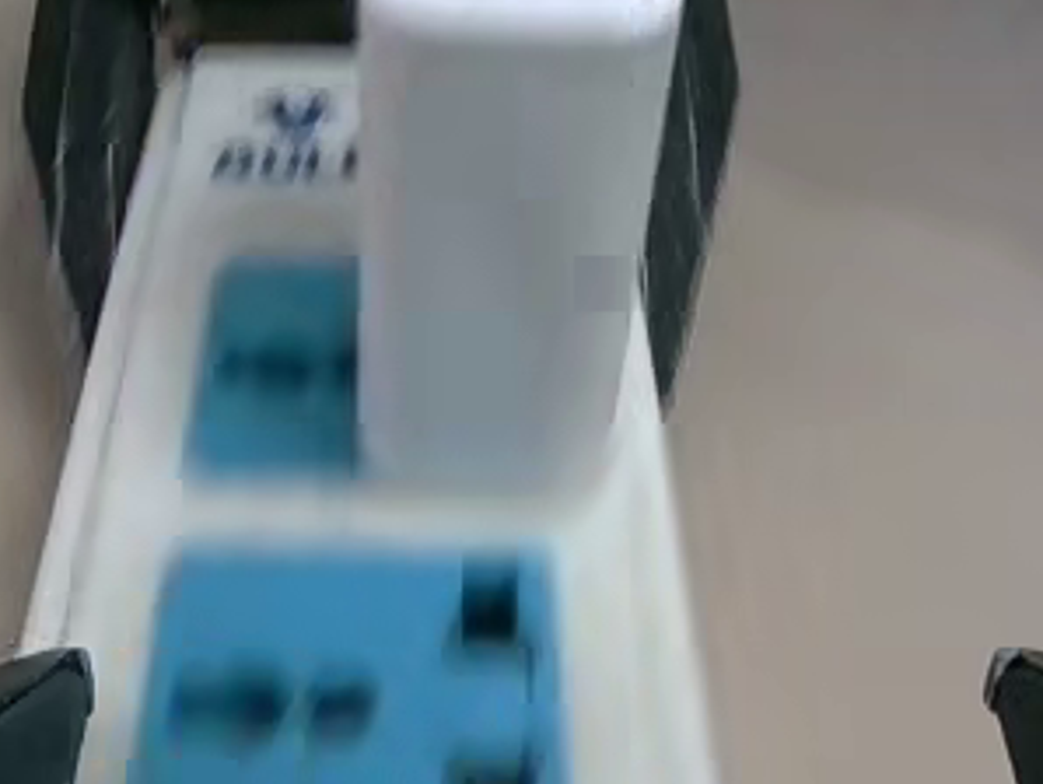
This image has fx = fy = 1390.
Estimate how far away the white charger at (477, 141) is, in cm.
10.3
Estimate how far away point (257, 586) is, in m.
0.12
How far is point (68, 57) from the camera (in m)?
0.18
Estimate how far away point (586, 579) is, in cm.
12.2
